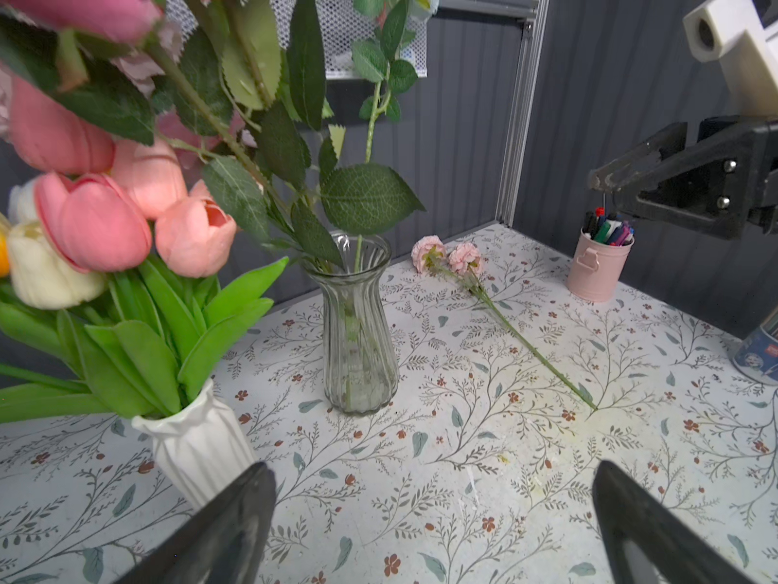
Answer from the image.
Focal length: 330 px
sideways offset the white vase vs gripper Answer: 17.5 cm to the left
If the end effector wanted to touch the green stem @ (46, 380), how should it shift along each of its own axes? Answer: 21.8 cm to the left, 3.8 cm down, 8.2 cm forward
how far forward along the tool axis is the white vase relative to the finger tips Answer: 11.0 cm
